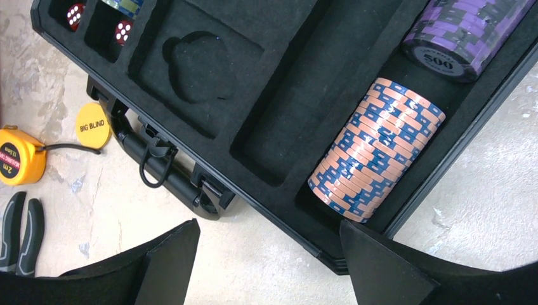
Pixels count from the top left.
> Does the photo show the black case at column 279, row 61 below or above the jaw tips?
Above
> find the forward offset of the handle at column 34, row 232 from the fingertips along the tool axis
Around 91 mm
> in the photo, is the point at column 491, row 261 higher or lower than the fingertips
Lower
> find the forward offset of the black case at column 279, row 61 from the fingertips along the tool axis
Around 73 mm
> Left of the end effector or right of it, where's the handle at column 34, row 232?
Left
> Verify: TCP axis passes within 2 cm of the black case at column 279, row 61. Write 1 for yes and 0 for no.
0
